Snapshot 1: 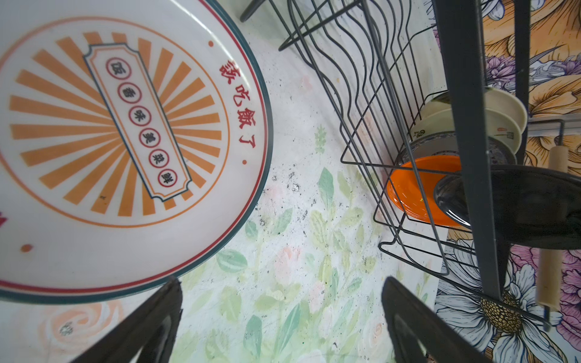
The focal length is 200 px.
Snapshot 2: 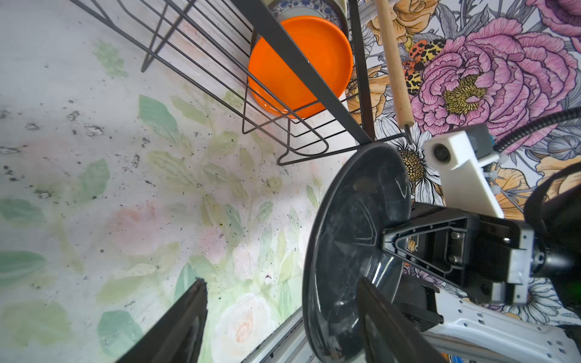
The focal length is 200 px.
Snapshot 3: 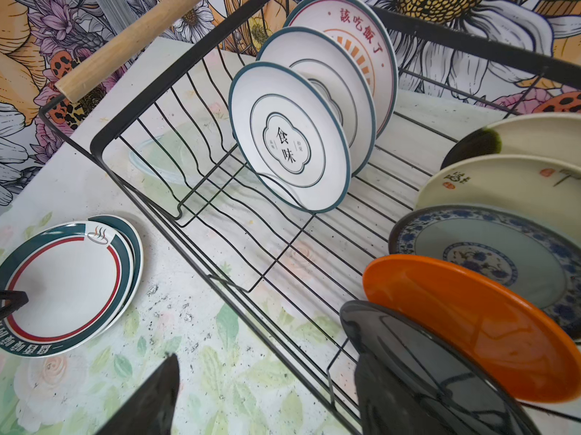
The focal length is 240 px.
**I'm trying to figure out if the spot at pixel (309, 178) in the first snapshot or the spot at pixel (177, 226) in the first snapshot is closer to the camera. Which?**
the spot at pixel (177, 226) in the first snapshot

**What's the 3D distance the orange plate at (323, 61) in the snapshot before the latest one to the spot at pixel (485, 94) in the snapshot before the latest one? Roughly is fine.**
~55 centimetres

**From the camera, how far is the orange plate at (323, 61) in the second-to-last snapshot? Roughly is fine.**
~29 centimetres

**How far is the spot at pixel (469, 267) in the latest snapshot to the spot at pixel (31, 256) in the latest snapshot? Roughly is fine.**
~58 centimetres

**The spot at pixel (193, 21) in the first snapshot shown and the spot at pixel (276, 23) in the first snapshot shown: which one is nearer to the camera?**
the spot at pixel (193, 21) in the first snapshot shown

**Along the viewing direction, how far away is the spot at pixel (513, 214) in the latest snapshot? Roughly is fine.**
~19 centimetres

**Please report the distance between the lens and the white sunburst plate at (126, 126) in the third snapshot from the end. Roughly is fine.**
~12 centimetres

